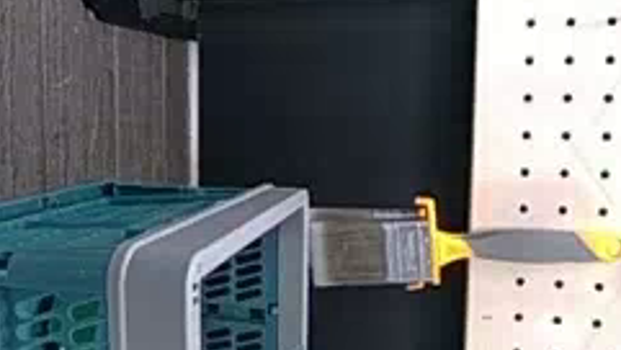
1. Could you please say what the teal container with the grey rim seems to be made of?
It seems to be made of plastic.
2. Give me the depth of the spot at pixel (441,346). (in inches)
19.5 in
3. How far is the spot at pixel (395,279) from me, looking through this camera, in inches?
17.1 in
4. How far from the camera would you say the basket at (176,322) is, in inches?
7.5 in
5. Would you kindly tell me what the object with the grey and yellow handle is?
It looks like a paintbrush.
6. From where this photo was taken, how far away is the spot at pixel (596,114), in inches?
17.1 in
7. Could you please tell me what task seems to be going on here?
Handling a paintbrush near a basket
